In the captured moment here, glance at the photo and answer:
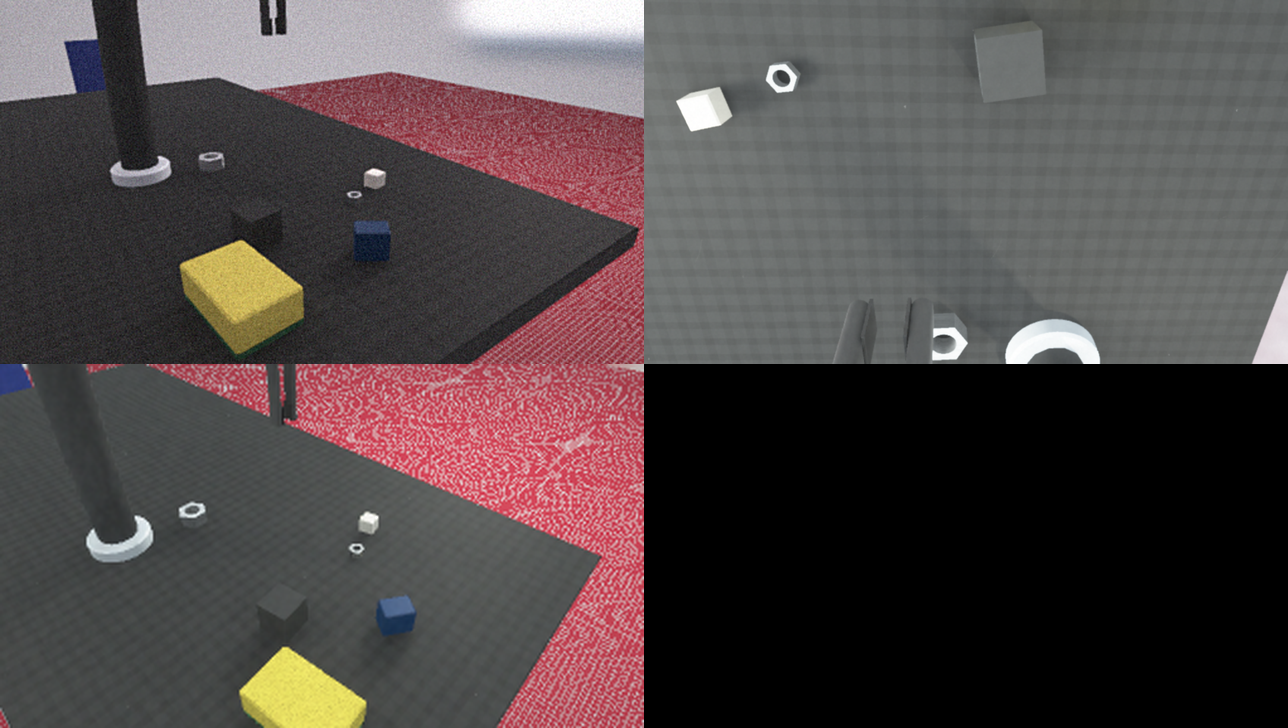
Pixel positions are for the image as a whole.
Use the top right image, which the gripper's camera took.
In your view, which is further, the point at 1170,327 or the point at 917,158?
the point at 1170,327

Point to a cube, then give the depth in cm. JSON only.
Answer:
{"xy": [1010, 60], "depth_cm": 31.4}

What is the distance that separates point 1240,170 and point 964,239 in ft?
0.778

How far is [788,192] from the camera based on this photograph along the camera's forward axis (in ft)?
1.306

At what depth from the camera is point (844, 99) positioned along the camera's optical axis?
0.365m

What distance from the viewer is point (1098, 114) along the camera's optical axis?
0.377m

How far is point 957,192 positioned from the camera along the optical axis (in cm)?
40.3

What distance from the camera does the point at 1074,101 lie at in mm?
371

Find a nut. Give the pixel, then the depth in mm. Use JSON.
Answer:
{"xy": [776, 81], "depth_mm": 352}

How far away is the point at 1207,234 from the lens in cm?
42.9

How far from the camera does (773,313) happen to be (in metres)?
0.453

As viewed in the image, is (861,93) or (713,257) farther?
(713,257)

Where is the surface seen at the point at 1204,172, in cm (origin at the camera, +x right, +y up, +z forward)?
(19.8, 0.8, 40.2)

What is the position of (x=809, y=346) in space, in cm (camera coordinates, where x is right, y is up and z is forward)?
(-15.3, -16.1, 47.3)

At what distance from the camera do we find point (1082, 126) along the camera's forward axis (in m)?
0.381

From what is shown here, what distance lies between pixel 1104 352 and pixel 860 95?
0.346 meters

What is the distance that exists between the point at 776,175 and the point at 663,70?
108mm

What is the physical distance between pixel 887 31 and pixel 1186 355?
426 mm

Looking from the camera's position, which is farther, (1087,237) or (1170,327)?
(1170,327)
